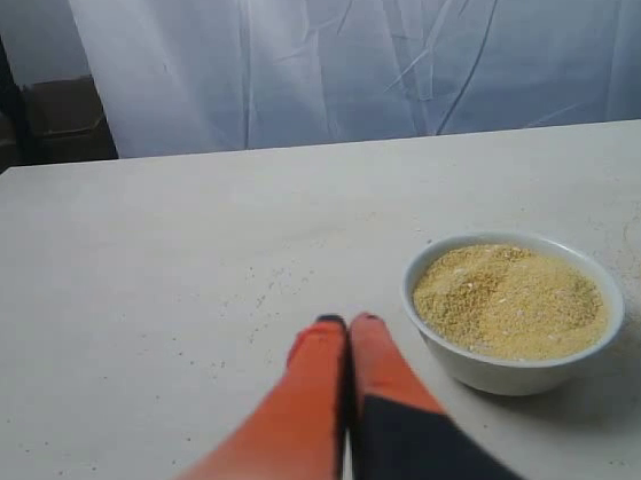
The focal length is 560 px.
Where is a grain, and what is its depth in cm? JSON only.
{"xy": [505, 301], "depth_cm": 35.5}
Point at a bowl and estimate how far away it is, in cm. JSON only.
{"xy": [498, 376], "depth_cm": 30.1}
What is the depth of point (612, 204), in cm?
52.1
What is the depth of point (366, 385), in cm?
8.8
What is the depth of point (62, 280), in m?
0.490
